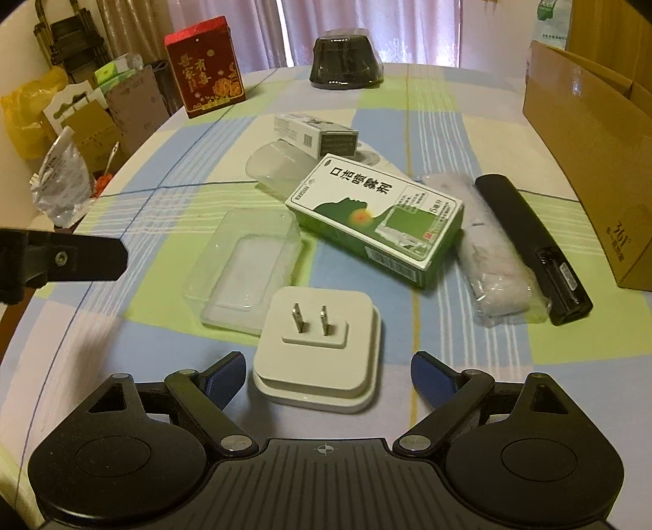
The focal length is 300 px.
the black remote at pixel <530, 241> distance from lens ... 18.9 cm
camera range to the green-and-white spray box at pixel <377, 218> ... 18.6 cm
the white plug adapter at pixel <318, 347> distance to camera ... 14.2 cm
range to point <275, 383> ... 13.9 cm
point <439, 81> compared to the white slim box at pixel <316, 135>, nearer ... the white slim box at pixel <316, 135>
